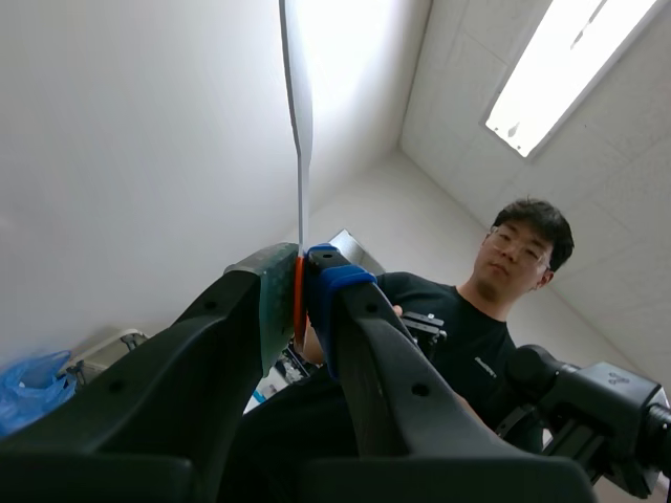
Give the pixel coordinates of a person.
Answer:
[472,355]

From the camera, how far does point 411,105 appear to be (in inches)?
90.14

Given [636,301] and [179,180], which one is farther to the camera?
[636,301]

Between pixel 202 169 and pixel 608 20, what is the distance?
1.410 m

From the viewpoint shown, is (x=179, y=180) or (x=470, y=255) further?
(x=470, y=255)

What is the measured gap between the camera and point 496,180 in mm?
2172

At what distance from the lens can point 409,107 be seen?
2.323 m

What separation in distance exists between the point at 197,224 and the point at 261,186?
34.2 centimetres

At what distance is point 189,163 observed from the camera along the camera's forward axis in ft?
4.742

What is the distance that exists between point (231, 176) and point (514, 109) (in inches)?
48.36

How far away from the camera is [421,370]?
0.225 feet

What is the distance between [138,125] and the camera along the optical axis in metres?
1.173

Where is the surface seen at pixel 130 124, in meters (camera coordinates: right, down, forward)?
(-0.600, -0.355, 1.153)

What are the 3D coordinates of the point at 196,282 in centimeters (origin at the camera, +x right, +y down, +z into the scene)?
(-76.9, 17.6, 216.5)

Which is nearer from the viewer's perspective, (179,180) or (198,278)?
(179,180)

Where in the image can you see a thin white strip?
(300, 116)

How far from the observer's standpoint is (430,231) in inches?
102.00

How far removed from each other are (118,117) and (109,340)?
1164 mm

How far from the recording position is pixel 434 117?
7.256ft
